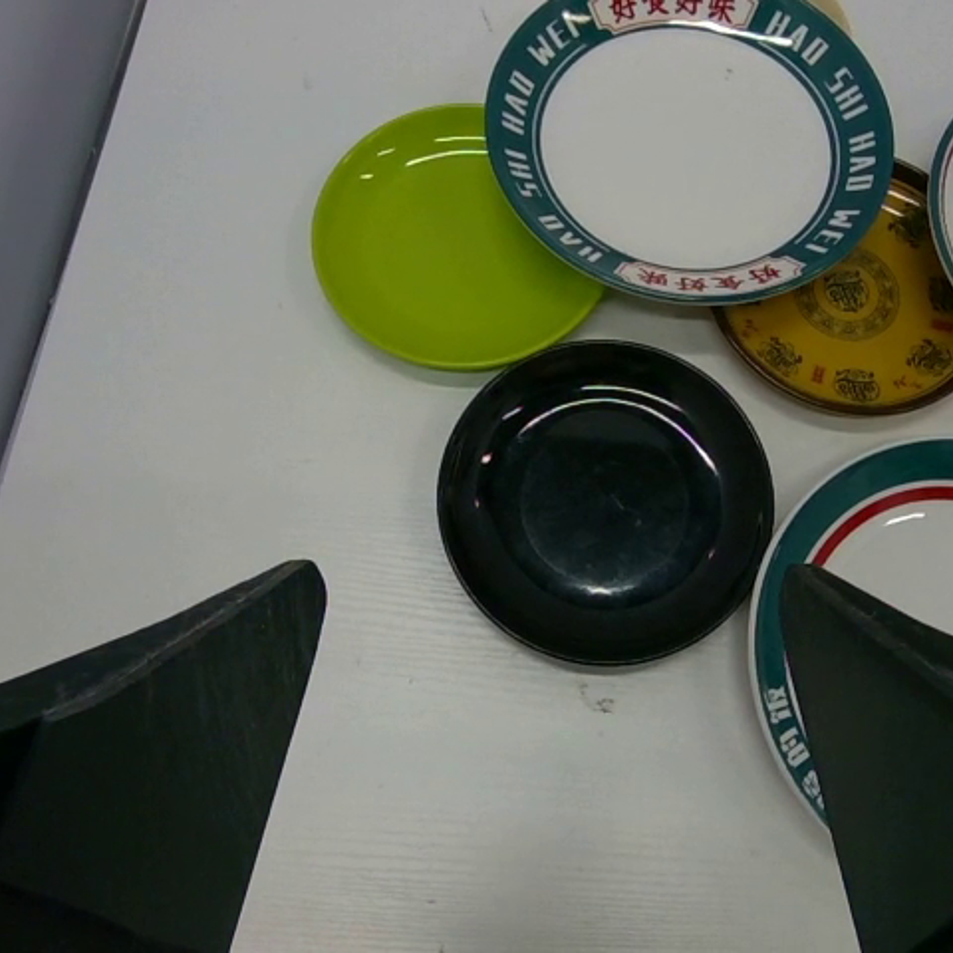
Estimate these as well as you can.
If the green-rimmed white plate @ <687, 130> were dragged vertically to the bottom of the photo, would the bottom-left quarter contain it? No.
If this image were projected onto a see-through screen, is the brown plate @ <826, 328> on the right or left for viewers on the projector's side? Right.
